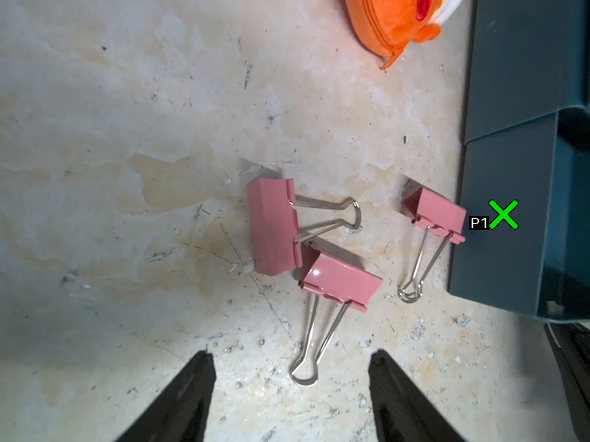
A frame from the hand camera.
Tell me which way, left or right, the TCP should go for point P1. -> Right.
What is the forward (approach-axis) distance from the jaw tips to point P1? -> About 10.5 cm.
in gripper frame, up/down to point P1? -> Up 1.0 cm.
